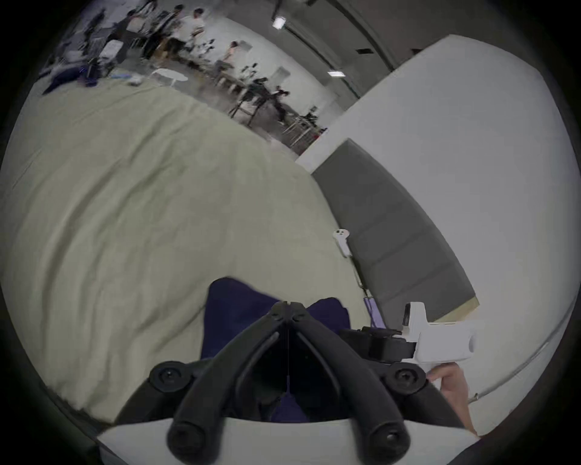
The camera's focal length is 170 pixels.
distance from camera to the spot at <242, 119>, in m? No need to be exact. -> 2.46 metres
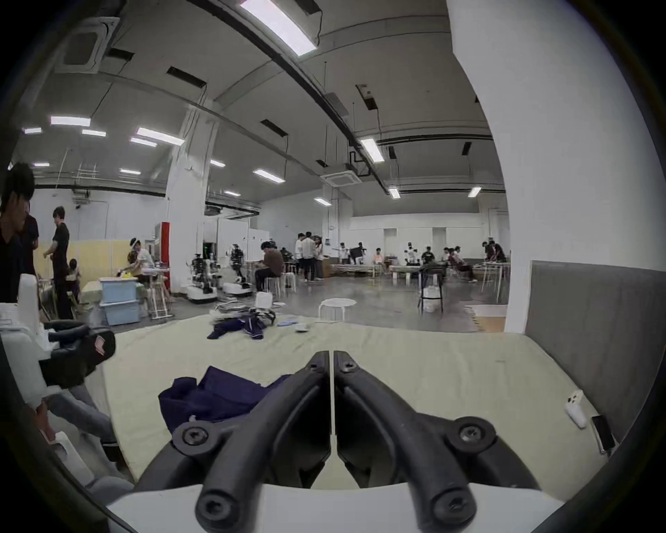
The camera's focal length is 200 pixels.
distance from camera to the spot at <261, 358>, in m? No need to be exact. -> 0.67 metres
